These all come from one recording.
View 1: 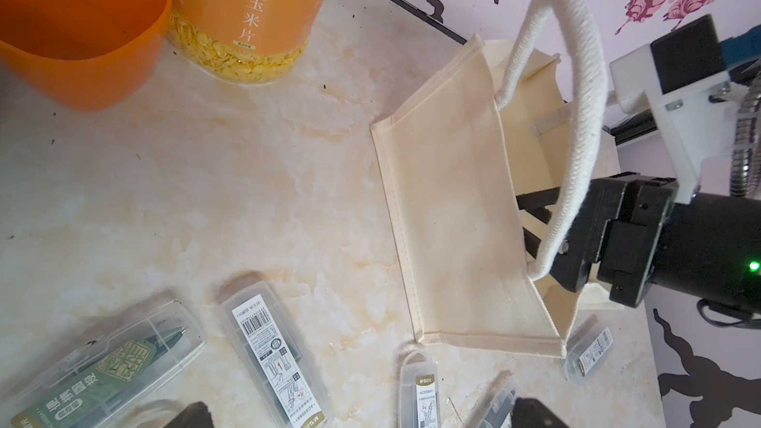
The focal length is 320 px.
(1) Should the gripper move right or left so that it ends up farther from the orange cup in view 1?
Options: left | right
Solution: right
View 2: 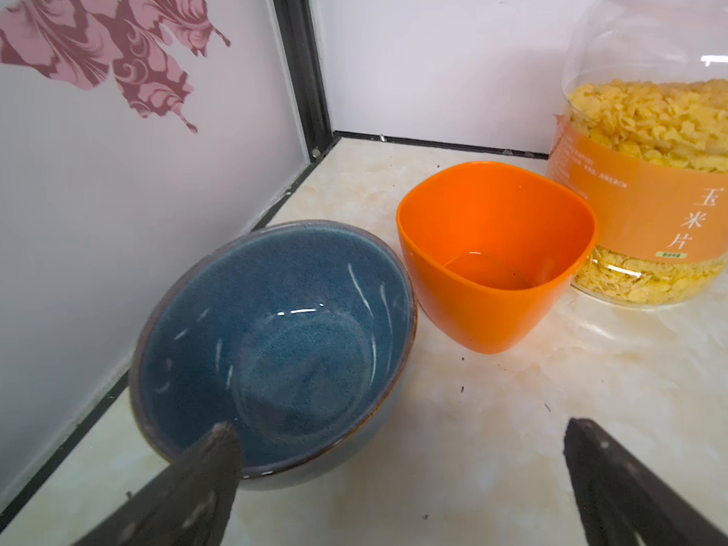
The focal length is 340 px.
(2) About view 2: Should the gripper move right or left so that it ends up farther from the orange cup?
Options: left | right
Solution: left
